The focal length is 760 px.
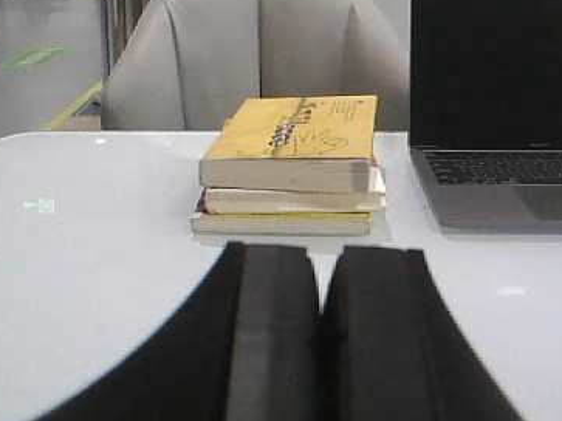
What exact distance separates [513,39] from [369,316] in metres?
0.796

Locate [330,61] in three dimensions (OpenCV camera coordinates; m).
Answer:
(0.080, -0.242, 1.213)

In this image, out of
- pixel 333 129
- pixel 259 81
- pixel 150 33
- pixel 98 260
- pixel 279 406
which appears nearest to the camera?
pixel 279 406

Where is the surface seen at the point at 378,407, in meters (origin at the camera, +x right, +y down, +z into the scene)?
(0.010, 0.020, 0.080)

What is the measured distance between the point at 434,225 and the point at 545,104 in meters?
0.263

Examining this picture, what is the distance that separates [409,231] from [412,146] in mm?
209

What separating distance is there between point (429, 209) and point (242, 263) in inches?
24.62

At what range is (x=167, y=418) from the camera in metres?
0.077

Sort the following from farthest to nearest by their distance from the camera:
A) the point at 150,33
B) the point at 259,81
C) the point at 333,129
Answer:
the point at 259,81
the point at 150,33
the point at 333,129

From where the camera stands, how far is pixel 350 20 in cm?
119.7

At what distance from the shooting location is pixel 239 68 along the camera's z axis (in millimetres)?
1222

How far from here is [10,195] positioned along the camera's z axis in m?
0.772

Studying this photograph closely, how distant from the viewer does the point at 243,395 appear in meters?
0.084

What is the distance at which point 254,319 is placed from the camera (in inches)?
3.85

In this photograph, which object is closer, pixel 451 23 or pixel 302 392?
pixel 302 392

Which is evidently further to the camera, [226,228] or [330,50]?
[330,50]

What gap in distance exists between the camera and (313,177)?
25.58 inches

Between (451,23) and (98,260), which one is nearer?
(98,260)

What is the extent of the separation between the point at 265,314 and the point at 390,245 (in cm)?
56.0

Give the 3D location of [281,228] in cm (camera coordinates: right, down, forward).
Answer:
(0.0, 1.5, 66.5)

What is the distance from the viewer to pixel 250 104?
2.729 ft

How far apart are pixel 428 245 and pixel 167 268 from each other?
21.7cm

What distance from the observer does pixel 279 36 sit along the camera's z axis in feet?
4.022
